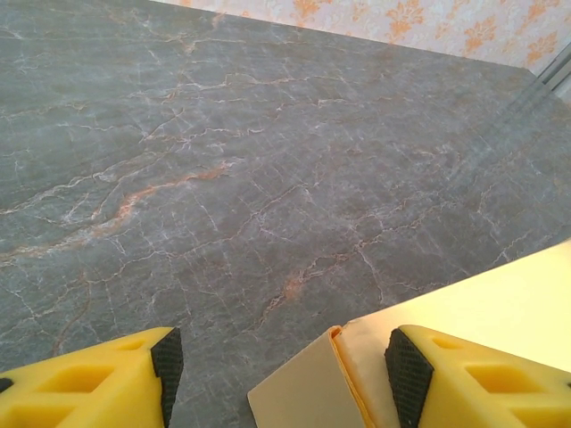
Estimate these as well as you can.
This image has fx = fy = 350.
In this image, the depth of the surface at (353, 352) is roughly 95 mm.
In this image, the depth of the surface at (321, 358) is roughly 105 mm.
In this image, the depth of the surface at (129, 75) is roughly 290 mm.
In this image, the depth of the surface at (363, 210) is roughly 275 mm.
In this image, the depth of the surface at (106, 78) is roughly 279 mm.
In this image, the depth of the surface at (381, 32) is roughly 482 mm.
